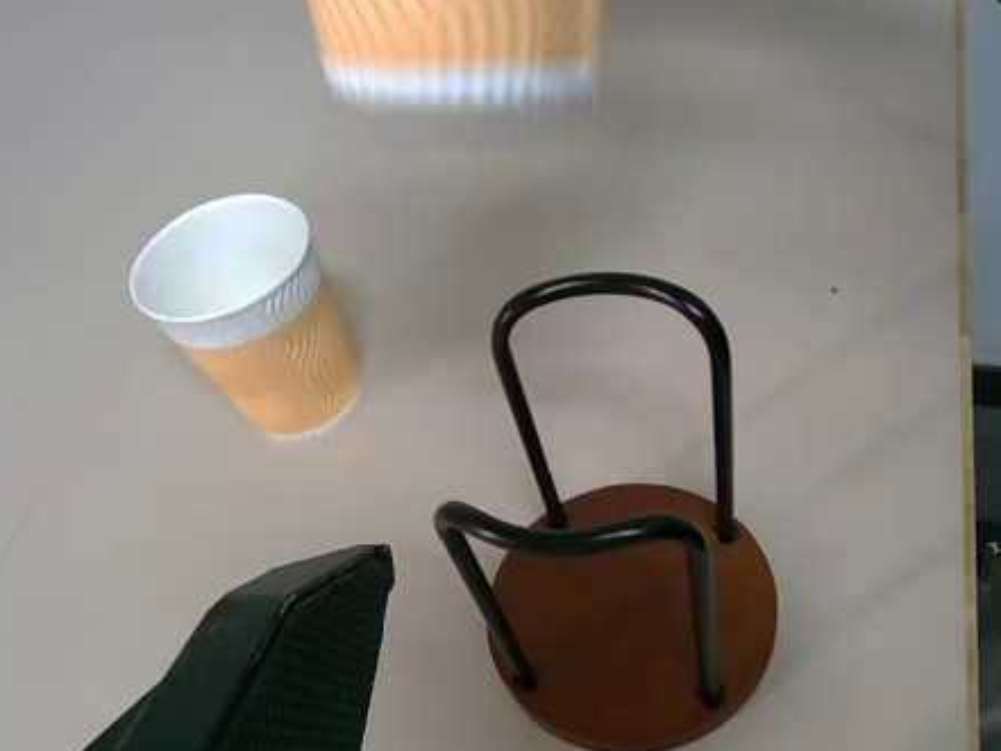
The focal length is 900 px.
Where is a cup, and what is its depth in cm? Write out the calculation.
Position in the image: (232, 282)
Edges: (177, 218), (356, 396)
Apparent span = √((356 - 177)² + (396 - 218)²) = 252 px
Physical span ≈ 10.0 cm
Distance from the camera = focal length · physical span / apparent span = 900 · 10.0 / 252 = 35.7 cm
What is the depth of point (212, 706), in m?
0.066
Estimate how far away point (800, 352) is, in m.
0.376
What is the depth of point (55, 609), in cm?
36.6
